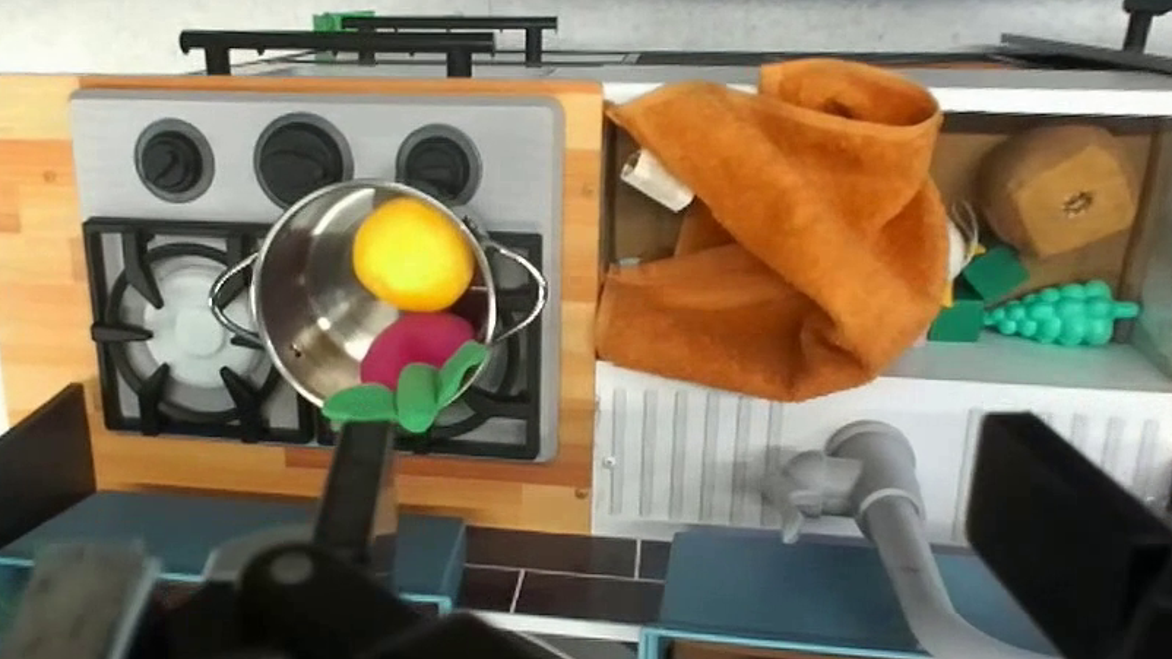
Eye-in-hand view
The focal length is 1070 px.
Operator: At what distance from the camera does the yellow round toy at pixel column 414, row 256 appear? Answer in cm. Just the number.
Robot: 53.3
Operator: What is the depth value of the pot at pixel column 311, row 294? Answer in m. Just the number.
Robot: 0.586
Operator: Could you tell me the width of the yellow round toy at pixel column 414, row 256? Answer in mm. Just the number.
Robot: 62
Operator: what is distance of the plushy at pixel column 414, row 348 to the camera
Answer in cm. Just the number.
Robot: 54.9
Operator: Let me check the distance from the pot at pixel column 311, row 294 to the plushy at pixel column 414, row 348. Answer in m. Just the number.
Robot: 0.075
